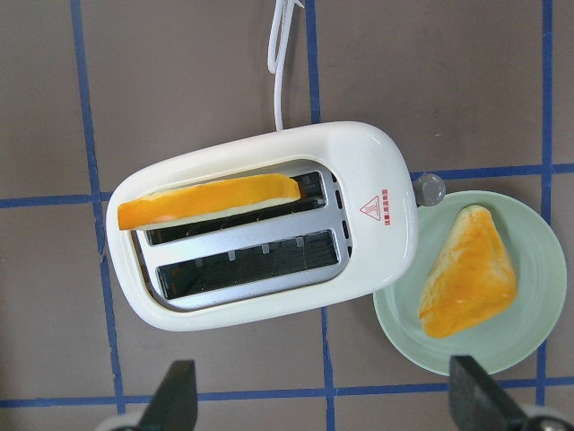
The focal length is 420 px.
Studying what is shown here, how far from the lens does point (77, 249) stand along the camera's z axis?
470 mm

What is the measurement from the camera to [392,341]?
437 mm

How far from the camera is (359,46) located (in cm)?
42.6

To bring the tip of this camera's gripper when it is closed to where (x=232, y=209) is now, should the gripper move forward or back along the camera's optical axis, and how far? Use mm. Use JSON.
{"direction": "forward", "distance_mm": 77}

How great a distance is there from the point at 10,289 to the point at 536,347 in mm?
587

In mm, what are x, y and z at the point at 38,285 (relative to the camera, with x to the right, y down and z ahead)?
(-289, 81, 479)

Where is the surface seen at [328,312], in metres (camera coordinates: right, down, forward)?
(0.044, 0.108, 0.466)

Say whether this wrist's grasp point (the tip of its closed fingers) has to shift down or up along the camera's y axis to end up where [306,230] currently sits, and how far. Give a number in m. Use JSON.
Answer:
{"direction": "up", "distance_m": 0.047}

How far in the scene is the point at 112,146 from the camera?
0.451 meters

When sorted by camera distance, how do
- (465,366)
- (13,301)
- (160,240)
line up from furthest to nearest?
(13,301), (160,240), (465,366)

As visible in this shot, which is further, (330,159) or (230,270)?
(230,270)

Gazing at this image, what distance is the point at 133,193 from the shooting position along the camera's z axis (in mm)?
291

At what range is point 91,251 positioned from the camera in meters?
0.470

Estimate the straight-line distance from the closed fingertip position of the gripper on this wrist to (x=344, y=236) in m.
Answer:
0.145

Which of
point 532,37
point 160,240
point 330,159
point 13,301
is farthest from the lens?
point 13,301

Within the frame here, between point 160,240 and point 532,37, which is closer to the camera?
point 160,240

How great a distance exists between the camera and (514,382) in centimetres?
47.0

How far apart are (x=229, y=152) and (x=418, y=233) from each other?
5.67 inches

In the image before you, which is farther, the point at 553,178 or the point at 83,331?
the point at 83,331

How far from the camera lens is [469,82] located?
0.427 m

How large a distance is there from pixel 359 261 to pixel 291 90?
22.1cm

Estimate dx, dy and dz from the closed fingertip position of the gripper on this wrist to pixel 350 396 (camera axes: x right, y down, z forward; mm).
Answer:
(59, 150, 319)

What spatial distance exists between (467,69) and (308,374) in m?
0.371

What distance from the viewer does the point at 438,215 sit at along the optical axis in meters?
0.437

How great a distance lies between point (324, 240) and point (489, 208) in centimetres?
21.2

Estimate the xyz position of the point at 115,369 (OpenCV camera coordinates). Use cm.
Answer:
(-20.2, 17.9, 48.6)

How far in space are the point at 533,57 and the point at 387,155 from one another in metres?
0.258
